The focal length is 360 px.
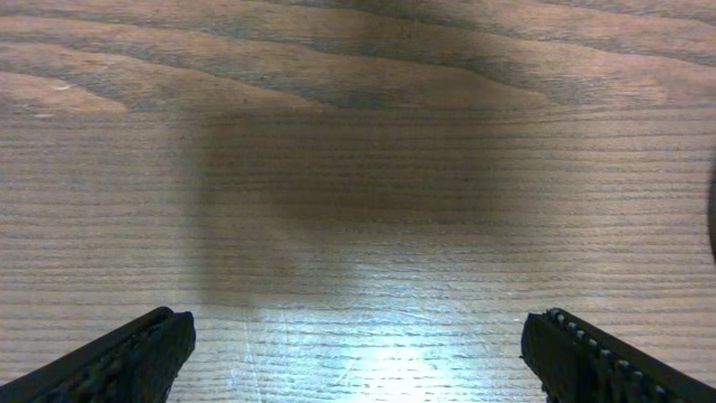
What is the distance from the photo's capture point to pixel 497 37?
139 millimetres

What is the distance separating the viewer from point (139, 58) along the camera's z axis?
0.14 metres

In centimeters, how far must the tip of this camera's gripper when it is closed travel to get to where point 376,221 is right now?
5.3

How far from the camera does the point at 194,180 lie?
0.14 m

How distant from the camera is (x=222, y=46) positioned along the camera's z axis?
13.8 centimetres

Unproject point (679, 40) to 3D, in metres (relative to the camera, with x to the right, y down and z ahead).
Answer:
(0.123, -0.062, 0.139)

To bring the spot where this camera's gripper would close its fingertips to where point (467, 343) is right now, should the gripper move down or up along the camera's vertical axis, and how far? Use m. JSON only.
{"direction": "down", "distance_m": 0.022}

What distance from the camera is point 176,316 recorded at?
9.0 centimetres

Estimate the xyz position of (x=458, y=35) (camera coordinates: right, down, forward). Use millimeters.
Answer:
(37, -64, 138)

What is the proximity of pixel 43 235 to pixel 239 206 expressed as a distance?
78 mm

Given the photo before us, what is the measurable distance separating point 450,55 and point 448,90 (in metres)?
0.01

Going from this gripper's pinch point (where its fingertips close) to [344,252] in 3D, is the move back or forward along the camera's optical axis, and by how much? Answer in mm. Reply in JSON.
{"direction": "forward", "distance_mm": 46}

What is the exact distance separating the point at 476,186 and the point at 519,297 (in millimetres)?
47

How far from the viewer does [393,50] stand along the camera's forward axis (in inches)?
5.45

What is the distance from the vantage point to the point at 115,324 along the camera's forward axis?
142 millimetres

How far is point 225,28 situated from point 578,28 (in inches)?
5.34

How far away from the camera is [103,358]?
6.5cm

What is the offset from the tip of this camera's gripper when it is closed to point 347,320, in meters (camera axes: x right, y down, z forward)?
(-0.004, 0.013, 0.047)

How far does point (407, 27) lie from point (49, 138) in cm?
14.4

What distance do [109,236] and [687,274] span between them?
229 millimetres

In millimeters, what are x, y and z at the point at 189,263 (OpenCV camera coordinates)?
(-67, 24, 141)

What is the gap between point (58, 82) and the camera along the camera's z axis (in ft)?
0.45
